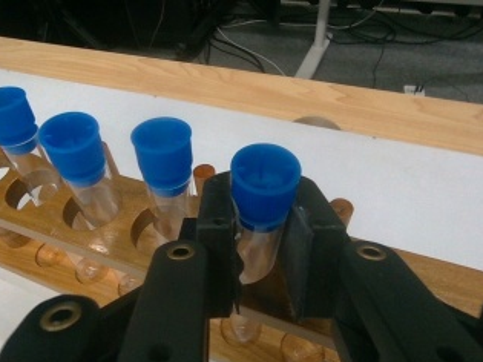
What is the longest measurement of the blue cap @ column 266, row 166 in centimeters? Digits only.
Answer:
1.9
How wide is the blue cap @ column 266, row 166 from the gripper's point of view in centimeters? Digits only.
Answer:
1.3
How far is the blue cap @ column 266, row 166 from me, looking through this camera in centimeters? Digits only.
Answer:
7.0
